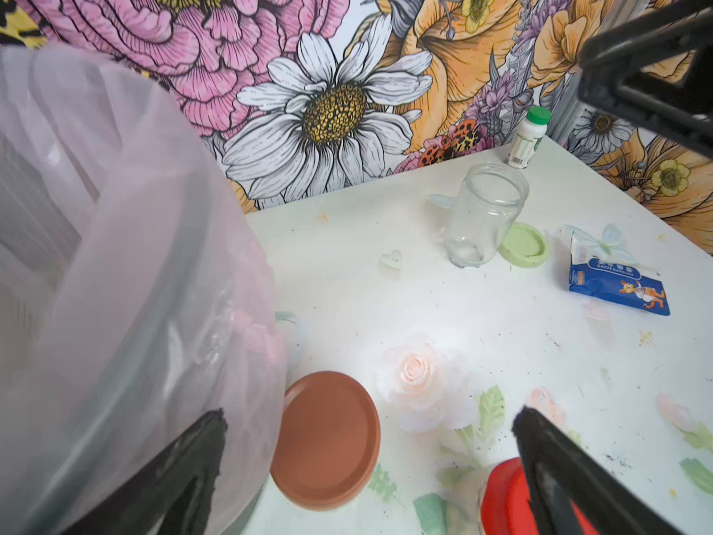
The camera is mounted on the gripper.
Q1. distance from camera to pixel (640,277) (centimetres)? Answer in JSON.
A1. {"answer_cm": 40.3}

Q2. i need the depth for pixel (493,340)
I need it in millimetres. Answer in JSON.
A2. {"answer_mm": 383}

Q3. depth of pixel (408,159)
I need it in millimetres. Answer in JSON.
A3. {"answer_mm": 577}

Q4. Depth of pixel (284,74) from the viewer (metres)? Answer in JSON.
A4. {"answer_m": 0.380}

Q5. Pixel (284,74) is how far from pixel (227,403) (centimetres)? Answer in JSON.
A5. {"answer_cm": 37.4}

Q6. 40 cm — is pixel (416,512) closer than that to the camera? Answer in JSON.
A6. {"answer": true}

